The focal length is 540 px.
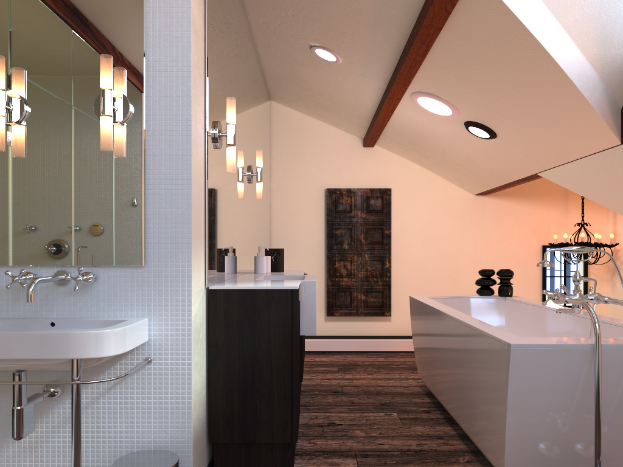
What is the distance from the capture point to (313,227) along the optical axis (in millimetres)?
5423

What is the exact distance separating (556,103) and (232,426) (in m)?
2.26

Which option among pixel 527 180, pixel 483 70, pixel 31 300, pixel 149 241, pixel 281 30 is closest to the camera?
pixel 31 300

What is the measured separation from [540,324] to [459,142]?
155cm

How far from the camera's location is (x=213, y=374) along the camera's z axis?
2.22 m

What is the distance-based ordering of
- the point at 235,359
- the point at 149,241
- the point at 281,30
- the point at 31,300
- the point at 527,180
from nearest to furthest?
the point at 31,300 < the point at 149,241 < the point at 235,359 < the point at 281,30 < the point at 527,180

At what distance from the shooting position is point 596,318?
1.95 meters

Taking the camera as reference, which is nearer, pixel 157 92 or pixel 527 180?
pixel 157 92

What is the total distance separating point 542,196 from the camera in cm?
542

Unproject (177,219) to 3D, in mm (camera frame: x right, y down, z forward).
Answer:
(-488, -130, 1961)

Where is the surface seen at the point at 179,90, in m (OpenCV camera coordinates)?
(-0.48, -0.60, 1.97)

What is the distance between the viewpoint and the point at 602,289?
542 cm

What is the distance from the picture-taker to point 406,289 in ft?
17.8

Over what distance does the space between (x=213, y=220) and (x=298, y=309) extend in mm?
529

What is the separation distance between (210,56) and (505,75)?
152cm

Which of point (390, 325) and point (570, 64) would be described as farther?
point (390, 325)

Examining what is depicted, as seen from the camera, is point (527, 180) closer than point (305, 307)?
No

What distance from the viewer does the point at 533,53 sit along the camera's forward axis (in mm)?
2469

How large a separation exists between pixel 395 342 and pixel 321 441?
2485 mm

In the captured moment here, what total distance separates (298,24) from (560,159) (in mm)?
1855

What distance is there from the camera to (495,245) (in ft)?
17.8

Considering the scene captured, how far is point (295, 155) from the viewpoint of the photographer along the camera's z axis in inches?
214

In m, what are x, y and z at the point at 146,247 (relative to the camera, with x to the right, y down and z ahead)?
(-0.60, -0.03, 1.96)
